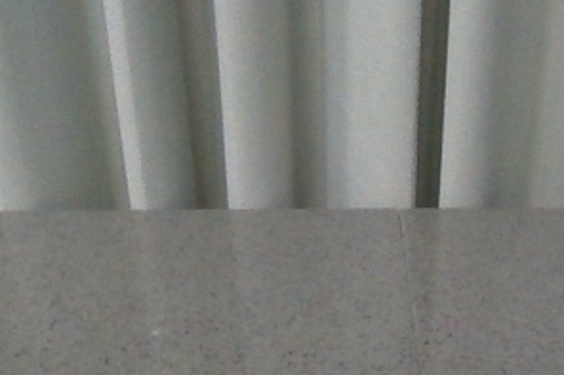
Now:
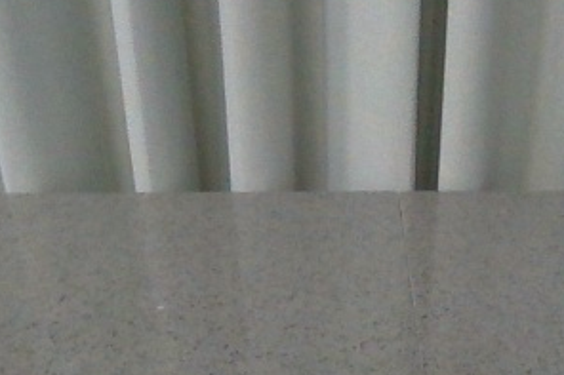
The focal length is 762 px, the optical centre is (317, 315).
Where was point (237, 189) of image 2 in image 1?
[234, 206]
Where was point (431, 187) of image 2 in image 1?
[432, 204]
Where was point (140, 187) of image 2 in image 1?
[135, 204]
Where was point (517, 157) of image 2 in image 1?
[519, 172]
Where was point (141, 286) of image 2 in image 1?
[135, 309]
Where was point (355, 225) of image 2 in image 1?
[355, 244]
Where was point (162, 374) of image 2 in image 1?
out of view
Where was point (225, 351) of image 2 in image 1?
out of view
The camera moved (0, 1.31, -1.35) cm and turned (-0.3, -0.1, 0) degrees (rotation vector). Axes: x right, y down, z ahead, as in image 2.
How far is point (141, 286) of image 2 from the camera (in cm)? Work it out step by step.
Match in image 1: (135, 309)
Lens distortion: small
Corrected for the turn = (135, 309) rotated by (0.3, 0.1, 0) degrees = (136, 305)
Shift in y = 305 - 286 = 19 px
Pixels from centre = 305 - 315 = -10 px
Depth = (focal length * move down - pixels from centre * move ahead) / shift = (762 * 1.31 - (-10) * (-1.35)) / 19 = (998.22 - 13.5) / 19 = 984.72 / 19 = 51.8 cm
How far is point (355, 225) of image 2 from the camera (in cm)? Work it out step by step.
Match in image 1: (355, 244)
Lens distortion: small
Corrected for the turn = (355, 244) rotated by (0.3, 0.1, 0) degrees = (356, 240)
Shift in y = 240 - 225 = 15 px
Pixels from centre = 240 - 315 = -75 px
Depth = (focal length * move down - pixels from centre * move ahead) / shift = (762 * 1.31 - (-75) * (-1.35)) / 15 = (998.22 - 101.25) / 15 = 896.97 / 15 = 59.8 cm
